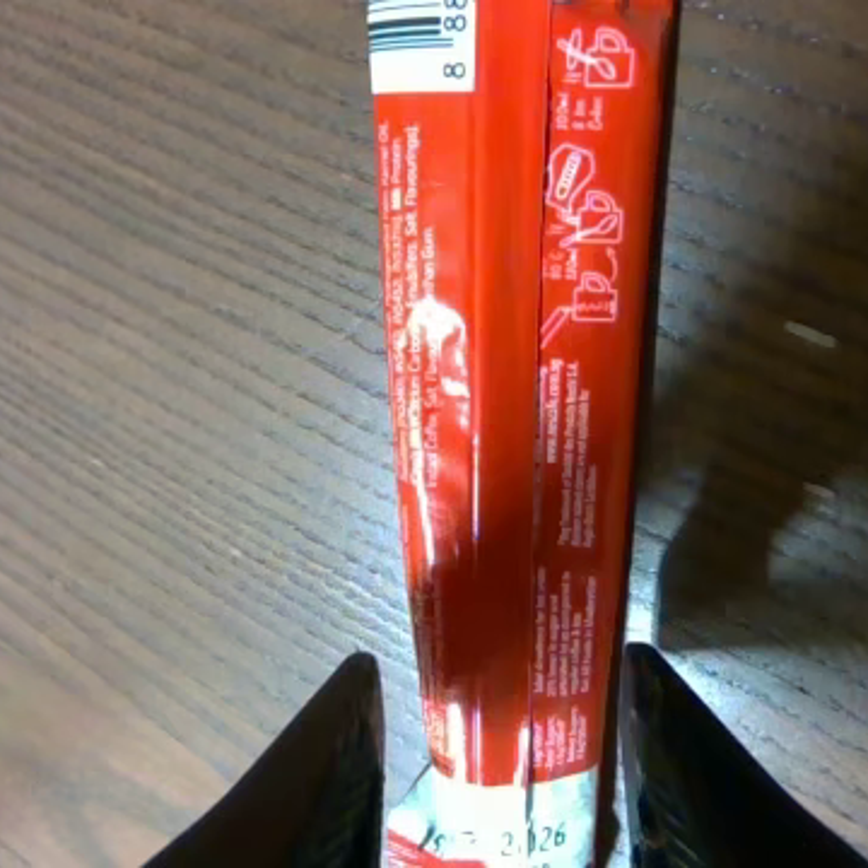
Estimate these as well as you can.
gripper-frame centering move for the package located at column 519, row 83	right: 0.3 cm, up: 7.0 cm
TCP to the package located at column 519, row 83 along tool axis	0.6 cm
